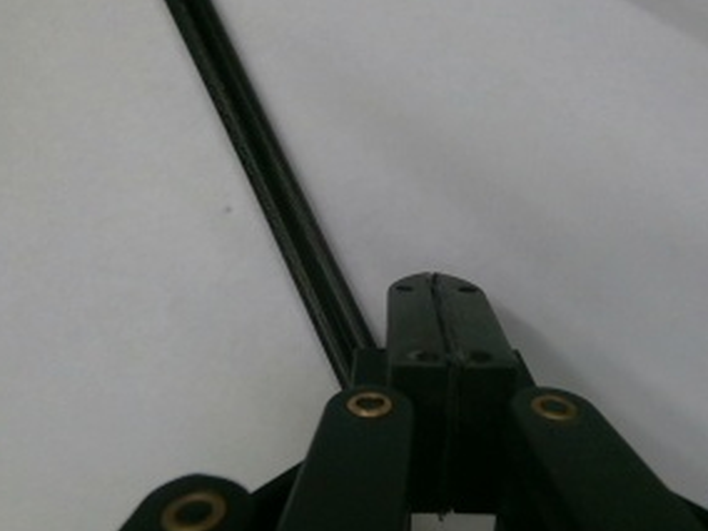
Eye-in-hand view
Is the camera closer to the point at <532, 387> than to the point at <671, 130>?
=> Yes
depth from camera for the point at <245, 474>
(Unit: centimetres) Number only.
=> 10.4
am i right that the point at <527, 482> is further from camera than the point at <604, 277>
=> No
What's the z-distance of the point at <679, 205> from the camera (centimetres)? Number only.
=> 11.9
